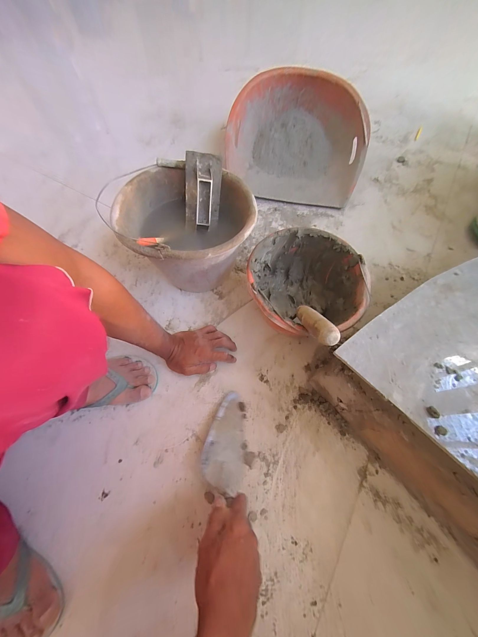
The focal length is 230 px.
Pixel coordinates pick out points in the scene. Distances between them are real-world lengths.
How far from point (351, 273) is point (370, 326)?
0.162 meters

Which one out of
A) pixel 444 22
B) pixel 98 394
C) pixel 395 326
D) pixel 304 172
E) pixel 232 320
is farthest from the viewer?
pixel 444 22

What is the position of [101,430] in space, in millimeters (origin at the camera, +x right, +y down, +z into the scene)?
(-289, 234, 476)

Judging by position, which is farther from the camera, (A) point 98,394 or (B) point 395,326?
(A) point 98,394

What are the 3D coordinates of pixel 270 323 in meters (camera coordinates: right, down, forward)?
(0.079, 0.014, 0.562)

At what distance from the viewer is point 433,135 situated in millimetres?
877

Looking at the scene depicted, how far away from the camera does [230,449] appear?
449 mm

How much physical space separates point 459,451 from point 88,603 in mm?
619

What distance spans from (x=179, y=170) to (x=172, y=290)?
0.278 metres

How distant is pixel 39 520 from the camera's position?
419 millimetres

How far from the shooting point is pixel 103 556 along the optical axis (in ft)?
1.303

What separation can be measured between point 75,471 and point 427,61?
193.6 cm

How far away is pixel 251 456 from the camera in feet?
1.499

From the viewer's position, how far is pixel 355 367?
1.113ft

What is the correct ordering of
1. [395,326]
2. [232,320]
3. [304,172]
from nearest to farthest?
[395,326] → [232,320] → [304,172]

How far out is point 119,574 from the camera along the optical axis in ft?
1.277

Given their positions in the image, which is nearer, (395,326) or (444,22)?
(395,326)

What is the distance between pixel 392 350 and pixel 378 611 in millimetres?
429

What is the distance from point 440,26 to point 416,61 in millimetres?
106

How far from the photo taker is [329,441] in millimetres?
469

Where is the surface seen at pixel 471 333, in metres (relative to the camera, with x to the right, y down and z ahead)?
(0.363, 0.023, 0.355)

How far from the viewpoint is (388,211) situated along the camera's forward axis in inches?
28.41

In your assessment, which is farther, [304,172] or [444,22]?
[444,22]
